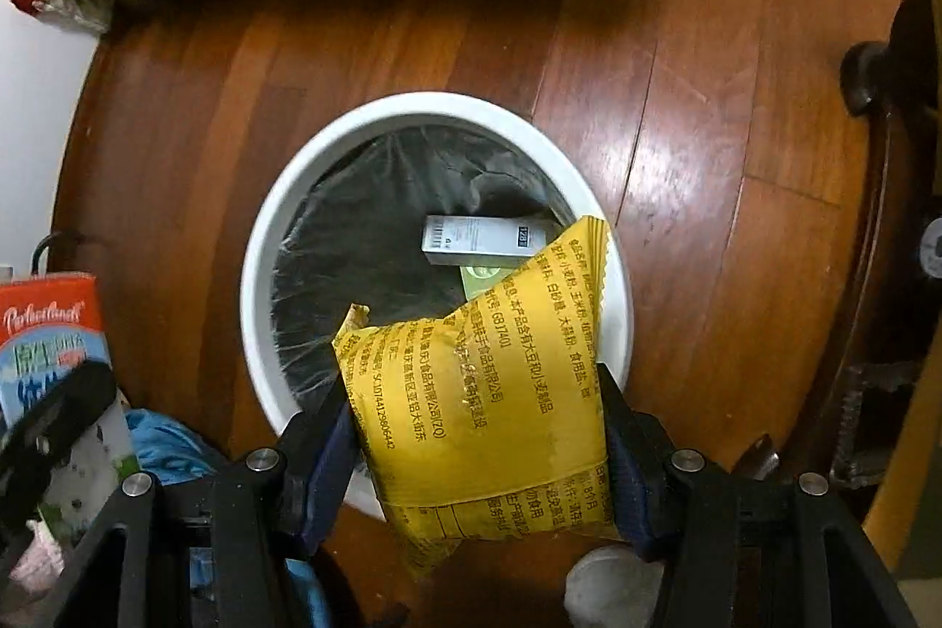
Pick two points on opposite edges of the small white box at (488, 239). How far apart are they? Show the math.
Actual size ≈ 4.0 cm
Opposite edges: (488, 266), (489, 217)
Size in the image = sqrt((489 - 488)^2 + (266 - 217)^2) = 49 px
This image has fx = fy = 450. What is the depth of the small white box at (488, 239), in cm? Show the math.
Distance from the camera = focal length * actual size / size in the image = 450 * 4.0 / 49 = 36.7 cm
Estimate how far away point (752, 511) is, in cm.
6.2
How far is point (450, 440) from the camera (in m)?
0.097
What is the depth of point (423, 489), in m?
0.098
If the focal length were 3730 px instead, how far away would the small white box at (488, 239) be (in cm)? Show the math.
Distance from the camera = focal length * actual size / size in the image = 3730 * 4.0 / 49 = 304.5 cm
